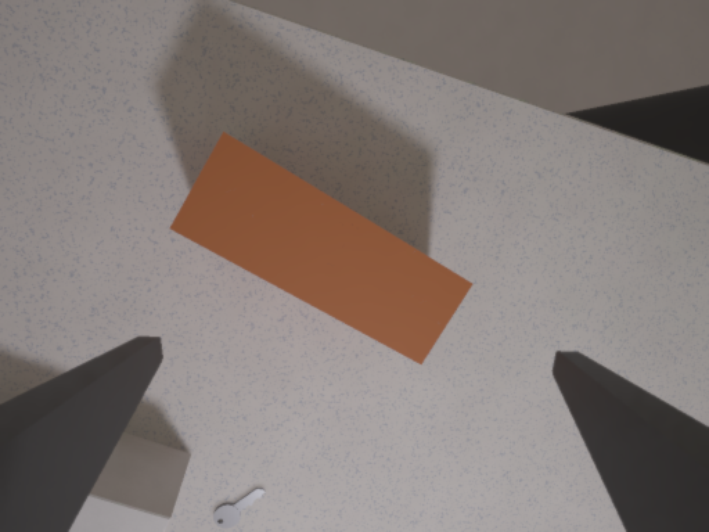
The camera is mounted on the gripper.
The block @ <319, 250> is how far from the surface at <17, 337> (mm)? 207 mm
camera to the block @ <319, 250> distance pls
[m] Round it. 0.23 m
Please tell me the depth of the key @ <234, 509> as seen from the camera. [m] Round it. 0.33 m
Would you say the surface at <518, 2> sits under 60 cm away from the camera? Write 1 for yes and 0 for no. 0
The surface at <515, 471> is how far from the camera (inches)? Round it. 14 in
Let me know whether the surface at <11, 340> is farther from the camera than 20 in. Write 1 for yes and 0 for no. 0
